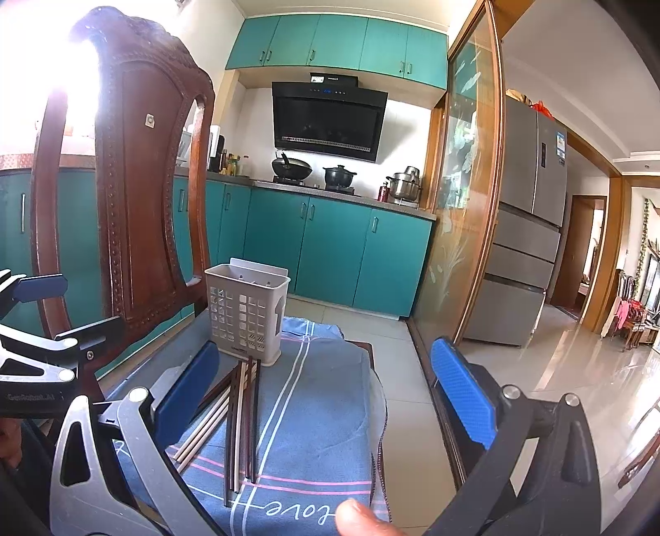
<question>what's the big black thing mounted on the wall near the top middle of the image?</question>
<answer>It's a range hood.</answer>
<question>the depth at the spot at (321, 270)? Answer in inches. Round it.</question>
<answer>69</answer>
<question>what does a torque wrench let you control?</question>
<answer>How tightly a fastener is turned</answer>
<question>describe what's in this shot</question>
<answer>Grippers with blue pads are near a chair holding a slotted plastic basket and some chopsticks on a blue cloth, with a teal kitchen and a grey fridge behind.</answer>
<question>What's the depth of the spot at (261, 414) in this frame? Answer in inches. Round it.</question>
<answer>12</answer>
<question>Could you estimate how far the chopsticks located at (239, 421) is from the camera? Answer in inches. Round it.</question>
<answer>11</answer>
